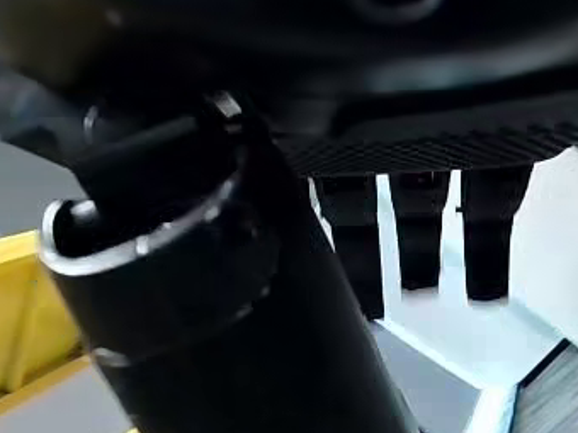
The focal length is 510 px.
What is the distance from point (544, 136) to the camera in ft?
0.22

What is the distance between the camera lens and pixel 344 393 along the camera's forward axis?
58mm

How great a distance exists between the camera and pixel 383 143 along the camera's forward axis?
0.07 metres

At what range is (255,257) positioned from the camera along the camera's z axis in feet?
0.18

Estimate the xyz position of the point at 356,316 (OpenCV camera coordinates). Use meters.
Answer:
(0.008, 0.013, 0.063)

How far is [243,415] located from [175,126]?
32 millimetres

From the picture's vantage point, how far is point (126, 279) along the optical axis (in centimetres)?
5.4

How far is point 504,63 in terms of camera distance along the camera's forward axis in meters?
0.05

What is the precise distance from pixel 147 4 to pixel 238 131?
0.046 ft

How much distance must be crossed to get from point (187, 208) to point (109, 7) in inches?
0.77

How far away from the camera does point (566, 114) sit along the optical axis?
62mm

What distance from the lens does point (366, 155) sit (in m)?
0.07

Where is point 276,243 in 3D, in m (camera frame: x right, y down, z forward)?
(-0.001, 0.003, 0.056)

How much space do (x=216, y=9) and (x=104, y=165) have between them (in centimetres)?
2.0

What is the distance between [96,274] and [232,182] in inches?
0.65

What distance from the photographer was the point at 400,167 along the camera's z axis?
0.08 metres

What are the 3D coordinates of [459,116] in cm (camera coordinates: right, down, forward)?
(2.0, -1.2, 6.1)

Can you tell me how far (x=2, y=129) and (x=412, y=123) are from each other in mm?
47
